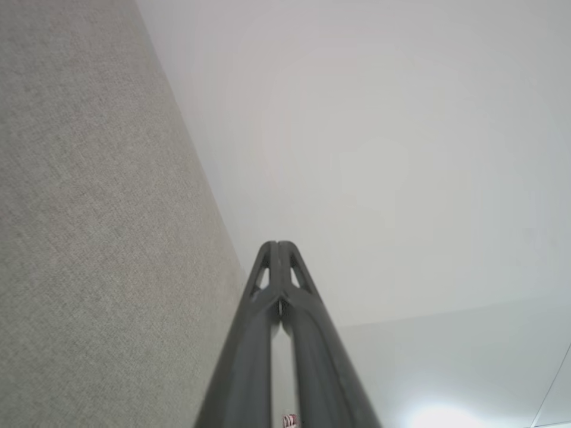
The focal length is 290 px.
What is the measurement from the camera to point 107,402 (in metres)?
0.180

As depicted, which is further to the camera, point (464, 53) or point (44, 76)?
point (464, 53)

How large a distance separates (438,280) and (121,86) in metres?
0.722

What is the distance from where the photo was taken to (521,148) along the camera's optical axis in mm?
530

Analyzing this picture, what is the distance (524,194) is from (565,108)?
16.7 cm

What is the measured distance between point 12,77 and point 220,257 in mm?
264

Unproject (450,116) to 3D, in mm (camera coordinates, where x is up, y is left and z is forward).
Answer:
(173, -290, 513)

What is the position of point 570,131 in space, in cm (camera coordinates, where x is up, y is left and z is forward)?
(14.6, -50.1, 50.2)

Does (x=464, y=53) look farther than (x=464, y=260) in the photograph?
No

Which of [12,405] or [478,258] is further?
[478,258]

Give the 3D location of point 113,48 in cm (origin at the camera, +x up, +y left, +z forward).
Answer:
(15.0, 15.5, 25.3)

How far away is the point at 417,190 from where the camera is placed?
1.945ft

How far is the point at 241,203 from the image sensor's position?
63.7 centimetres

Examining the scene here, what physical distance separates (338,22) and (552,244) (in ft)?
2.079

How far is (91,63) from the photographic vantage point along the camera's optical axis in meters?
0.220

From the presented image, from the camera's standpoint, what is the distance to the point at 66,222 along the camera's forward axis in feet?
0.573

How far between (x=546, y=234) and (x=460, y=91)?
1.241 feet

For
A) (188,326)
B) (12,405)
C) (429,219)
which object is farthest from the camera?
(429,219)

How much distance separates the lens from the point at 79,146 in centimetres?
19.3

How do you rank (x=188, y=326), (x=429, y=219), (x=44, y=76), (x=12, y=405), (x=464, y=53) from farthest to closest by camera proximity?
1. (x=429, y=219)
2. (x=464, y=53)
3. (x=188, y=326)
4. (x=44, y=76)
5. (x=12, y=405)

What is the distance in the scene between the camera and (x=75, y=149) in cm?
19.0

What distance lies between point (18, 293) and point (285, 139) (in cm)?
47.2

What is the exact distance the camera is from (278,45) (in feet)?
1.569
